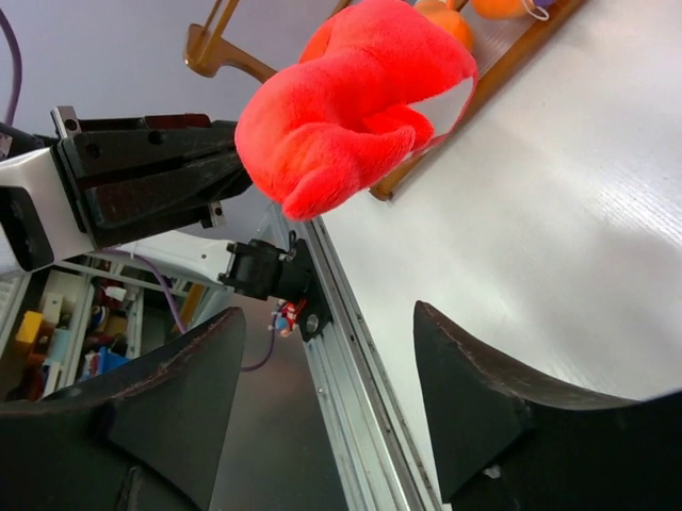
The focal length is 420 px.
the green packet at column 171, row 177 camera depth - not in the image
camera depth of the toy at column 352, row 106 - 0.182 metres
